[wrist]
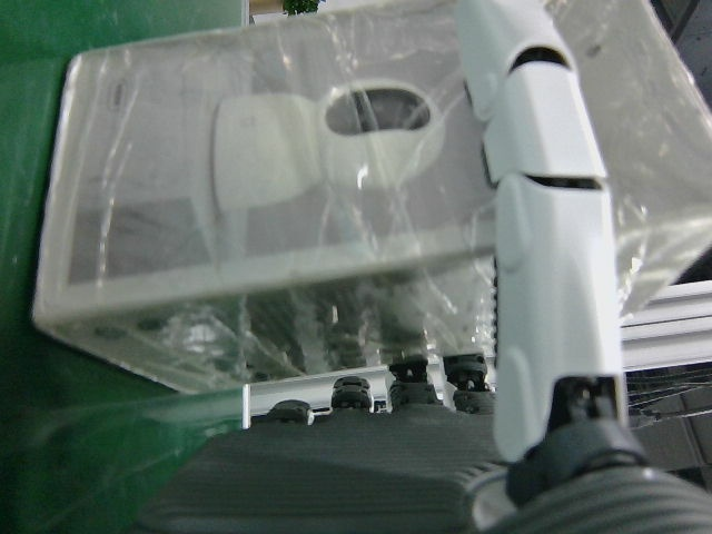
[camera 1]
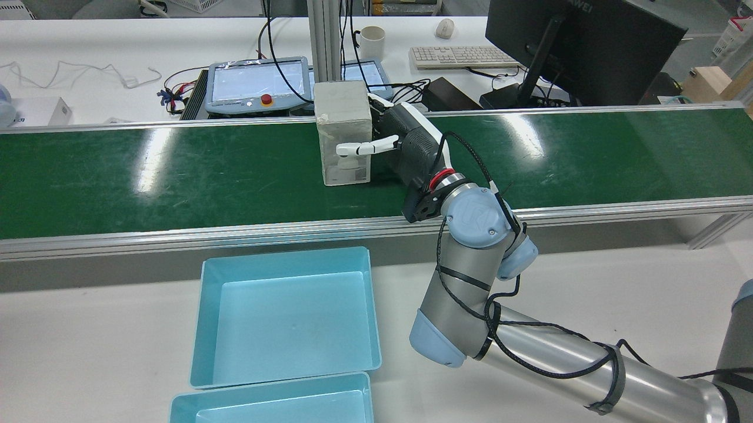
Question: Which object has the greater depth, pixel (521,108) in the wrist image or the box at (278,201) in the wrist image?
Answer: The box at (278,201) in the wrist image

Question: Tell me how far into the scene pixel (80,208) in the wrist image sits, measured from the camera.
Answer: 11.4 centimeters

